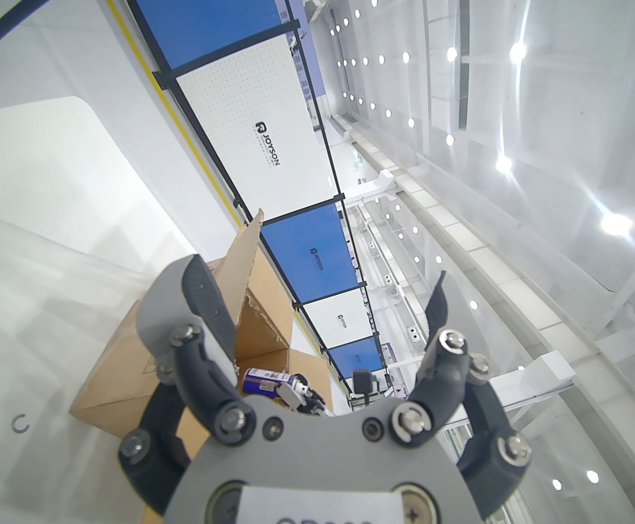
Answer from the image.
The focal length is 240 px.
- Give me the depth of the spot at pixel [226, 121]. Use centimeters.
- About 202.1 cm.
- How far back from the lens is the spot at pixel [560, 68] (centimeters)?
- About 500.3 cm.
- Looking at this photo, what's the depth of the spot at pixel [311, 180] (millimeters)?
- About 2470 mm.
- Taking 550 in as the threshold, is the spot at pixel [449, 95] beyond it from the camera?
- No.
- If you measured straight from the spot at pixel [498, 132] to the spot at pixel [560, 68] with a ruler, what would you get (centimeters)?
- About 226.6 cm.
